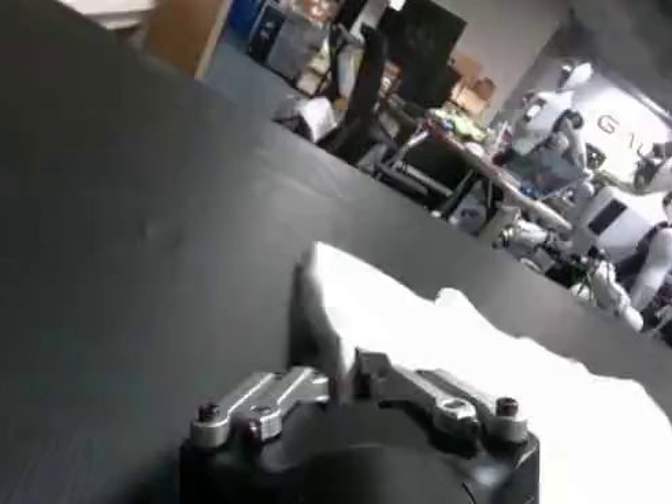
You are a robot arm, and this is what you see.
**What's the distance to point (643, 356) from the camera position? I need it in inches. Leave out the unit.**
22.6

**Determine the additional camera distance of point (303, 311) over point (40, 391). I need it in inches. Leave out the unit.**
4.7

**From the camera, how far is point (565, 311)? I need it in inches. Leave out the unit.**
21.9

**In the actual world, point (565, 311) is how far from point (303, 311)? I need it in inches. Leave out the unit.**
16.5

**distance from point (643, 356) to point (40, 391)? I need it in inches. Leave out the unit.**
25.7

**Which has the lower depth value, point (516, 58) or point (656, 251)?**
point (656, 251)

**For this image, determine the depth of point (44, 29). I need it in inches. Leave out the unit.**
16.3

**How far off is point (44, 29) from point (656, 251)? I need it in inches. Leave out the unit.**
81.1

